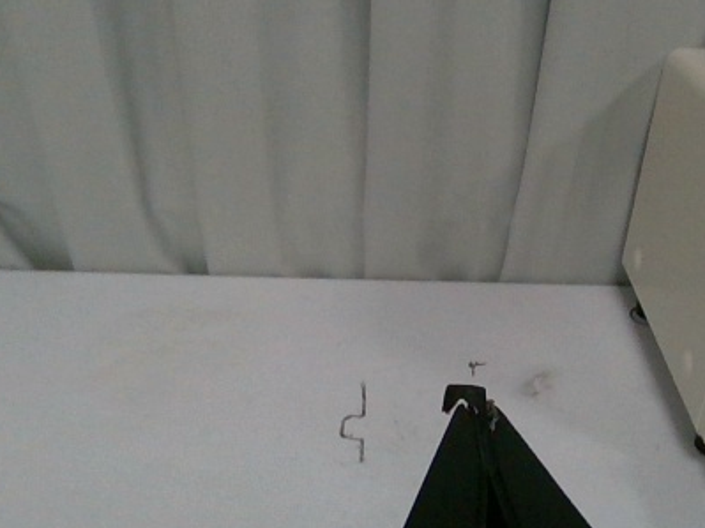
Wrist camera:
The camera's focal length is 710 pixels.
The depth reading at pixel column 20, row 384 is 49.8cm.
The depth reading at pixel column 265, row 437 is 45.0cm.
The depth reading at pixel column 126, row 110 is 51.9cm.
